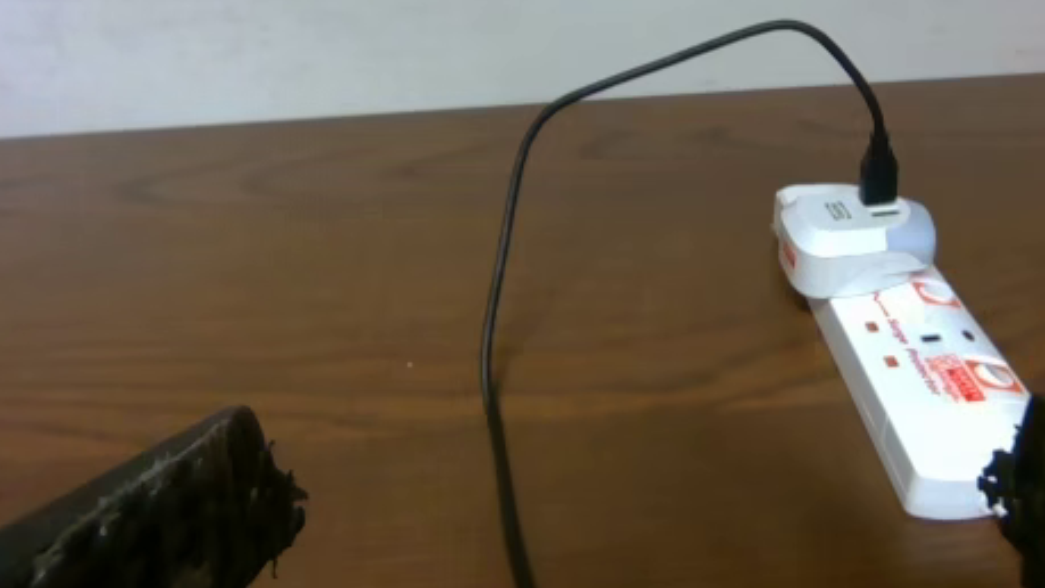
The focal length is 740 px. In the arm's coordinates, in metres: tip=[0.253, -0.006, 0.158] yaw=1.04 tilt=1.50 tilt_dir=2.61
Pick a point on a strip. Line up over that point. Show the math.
Strip: at (918, 374)
Spot straight below the gripper: below the image
Gap right in the image ≈ 0.110 m
Gap up in the image ≈ 0.164 m
Image right, in the arm's axes = (cos(yaw), sin(yaw)) = (cos(1.04), sin(1.04)) = (0.506, 0.862)
Image up, in the arm's axes = (-sin(yaw), cos(yaw)) = (-0.862, 0.506)
Move = gap right × image right + gap up × image up = 0.110 × (0.506, 0.862) + 0.164 × (-0.862, 0.506) = (-0.086, 0.178) m
Goal = tip + move = (0.253, -0.006) + (-0.086, 0.178) = (0.167, 0.172) m
Length of the move = √((-0.086)² + 0.178²) = 0.198 m
Already lined up (within 0.02 m)? 0.198 ≥ 0.02, so no
